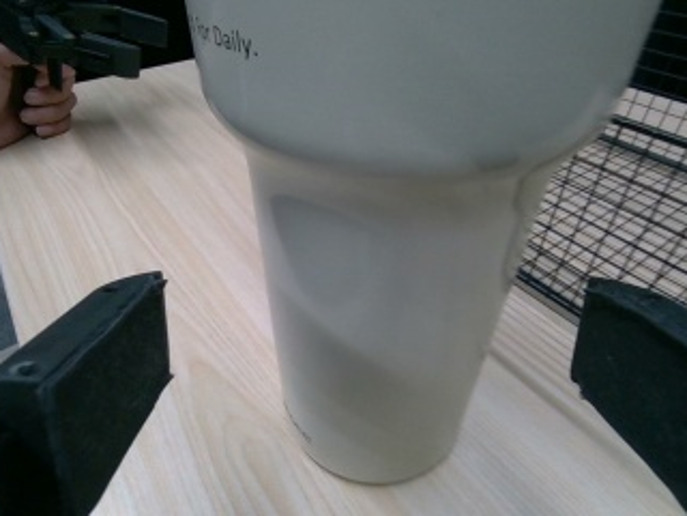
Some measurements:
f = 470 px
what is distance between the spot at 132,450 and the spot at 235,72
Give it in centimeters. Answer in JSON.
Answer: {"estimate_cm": 17.1}
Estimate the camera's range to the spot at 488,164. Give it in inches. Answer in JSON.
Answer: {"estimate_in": 3.3}
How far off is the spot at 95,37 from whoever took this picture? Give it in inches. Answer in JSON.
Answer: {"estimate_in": 13.2}
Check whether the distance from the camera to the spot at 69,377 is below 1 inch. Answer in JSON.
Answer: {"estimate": false}
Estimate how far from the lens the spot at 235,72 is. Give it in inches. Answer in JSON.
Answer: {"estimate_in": 3.3}
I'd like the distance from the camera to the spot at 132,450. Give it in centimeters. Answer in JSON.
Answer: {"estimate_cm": 19.1}
